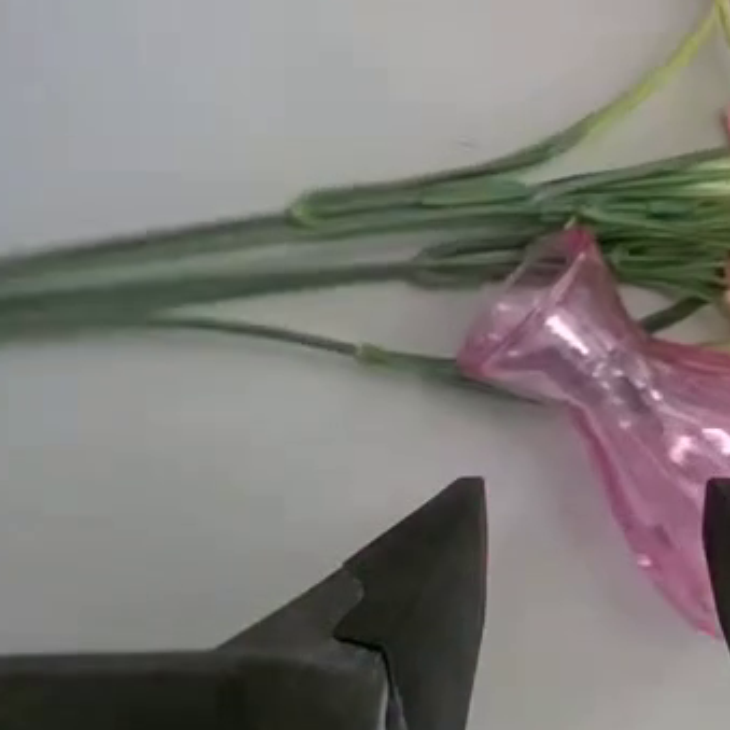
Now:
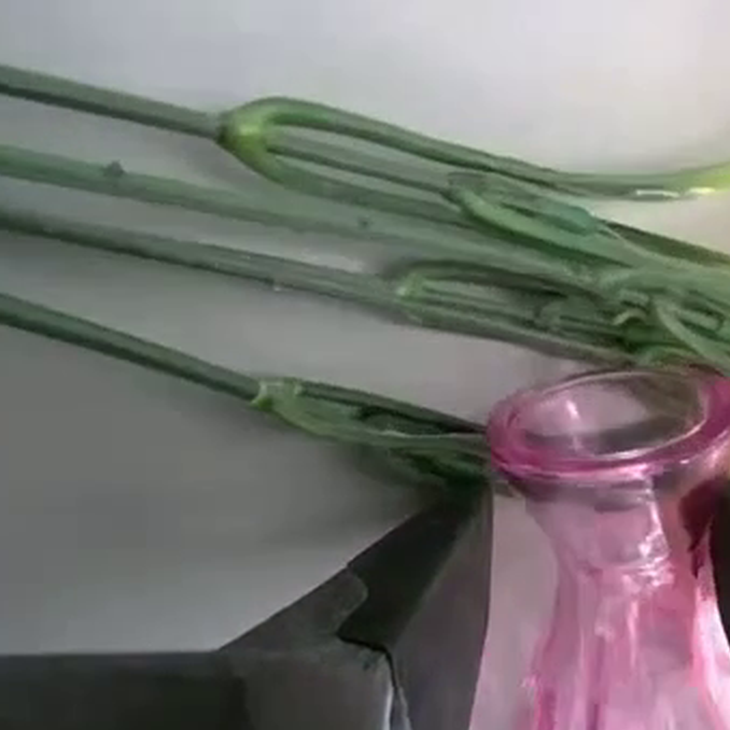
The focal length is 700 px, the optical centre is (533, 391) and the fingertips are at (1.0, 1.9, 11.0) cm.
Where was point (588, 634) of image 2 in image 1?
[608, 435]
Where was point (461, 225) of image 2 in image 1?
[444, 218]
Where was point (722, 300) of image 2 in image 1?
[627, 185]
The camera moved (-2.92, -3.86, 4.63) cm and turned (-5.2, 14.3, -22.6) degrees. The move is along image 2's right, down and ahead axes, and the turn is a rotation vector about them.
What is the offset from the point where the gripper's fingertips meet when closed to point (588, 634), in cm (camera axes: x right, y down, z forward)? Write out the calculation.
Same point in image 1: (608, 435)
Lens distortion: small
Without the rotation = (608, 435) rotated by (5.2, -14.3, 22.6) degrees = (426, 364)
Shift in y = 364 - 634 = -270 px
Pixels from centre = 364 - 391 = -27 px
Depth = (focal length × move down - pixels from centre × move ahead) / shift = (700 × (-3.86) - (-27) × 4.63) / (-270) = (-2702 - (-125.01)) / (-270) = -2576.99 / (-270) = 9.5 cm
Right of the camera = (x - centre x) × depth / focal length = (588 - 533) × 9.5 / 700 = 0.7 cm
Down from the camera = (y - centre y) × depth / focal length = (634 - 391) × 9.5 / 700 = 3.3 cm
Offset = (right, down, depth) - fingertips = (0.7, 3.3, 9.5) - (1.0, 1.9, 11.0) = (-0.3, 1.4, -1.5) cm
Between the fingers? yes
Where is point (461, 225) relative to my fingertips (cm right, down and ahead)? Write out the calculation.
Same point in image 1: (444, 218)
Lens distortion: small
Without the rotation = (444, 218) rotated by (5.2, -14.3, 22.6) degrees = (351, 80)
Shift in y = 80 - 225 = -145 px
Pixels from centre = 80 - 391 = -311 px
Depth = (focal length × move down - pixels from centre × move ahead) / shift = (700 × (-3.86) - (-311) × 4.63) / (-145) = (-2702 - (-1439.93)) / (-145) = -1262.07 / (-145) = 8.7 cm
Right of the camera = (x - centre x) × depth / focal length = (461 - 533) × 8.7 / 700 = -0.9 cm
Down from the camera = (y - centre y) × depth / focal length = (225 - 391) × 8.7 / 700 = -2.1 cm
Offset = (right, down, depth) - fingertips = (-0.9, -2.1, 8.7) - (1.0, 1.9, 11.0) = (-1.9, -4.0, -2.3) cm
Between the fingers? no
